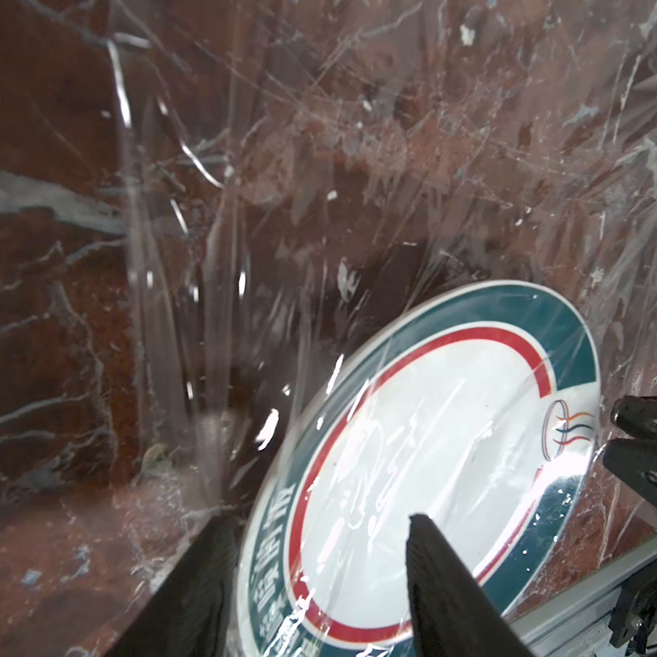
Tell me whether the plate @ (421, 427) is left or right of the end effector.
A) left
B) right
B) right
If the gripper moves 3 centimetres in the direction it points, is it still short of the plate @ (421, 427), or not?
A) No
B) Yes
B) Yes
